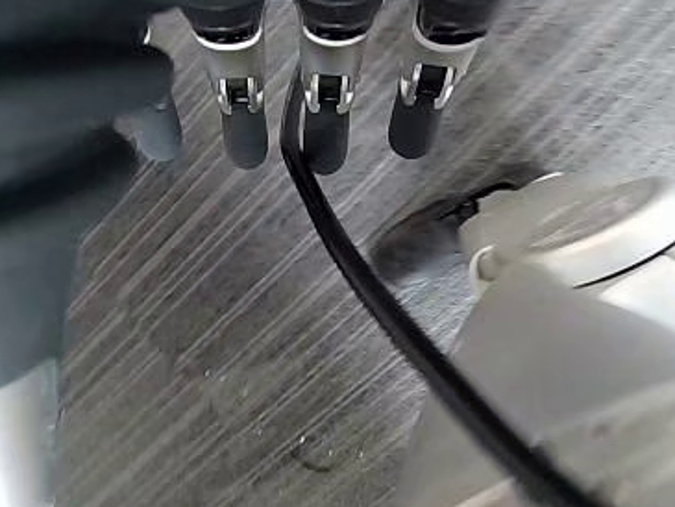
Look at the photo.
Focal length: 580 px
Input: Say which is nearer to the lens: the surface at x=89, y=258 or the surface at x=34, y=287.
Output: the surface at x=34, y=287
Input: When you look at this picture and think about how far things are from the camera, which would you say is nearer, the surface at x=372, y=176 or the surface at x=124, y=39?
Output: the surface at x=124, y=39
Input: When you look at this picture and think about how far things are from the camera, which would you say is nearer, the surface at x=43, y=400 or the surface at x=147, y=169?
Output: the surface at x=43, y=400
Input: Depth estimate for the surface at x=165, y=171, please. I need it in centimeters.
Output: 63.5 centimetres
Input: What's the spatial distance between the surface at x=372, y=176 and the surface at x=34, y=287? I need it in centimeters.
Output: 55.1 centimetres
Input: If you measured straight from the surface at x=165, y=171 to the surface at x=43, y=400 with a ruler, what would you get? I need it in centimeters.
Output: 58.7 centimetres
